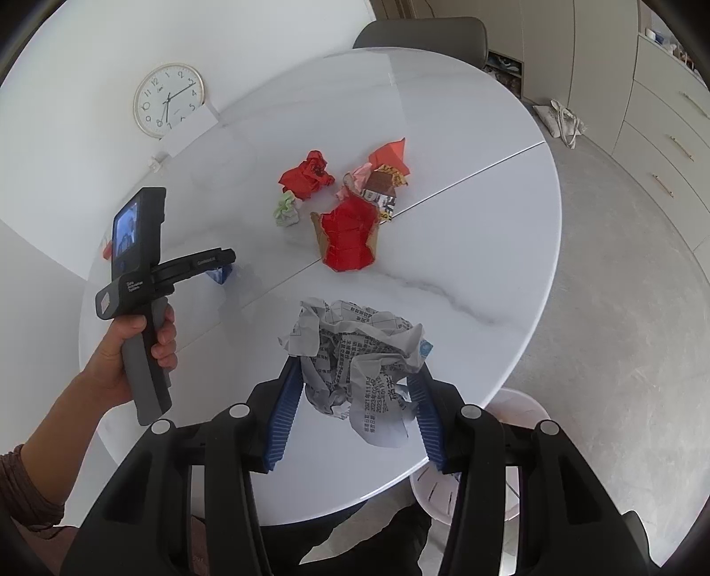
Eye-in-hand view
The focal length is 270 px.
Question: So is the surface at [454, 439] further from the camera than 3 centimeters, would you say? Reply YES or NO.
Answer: YES.

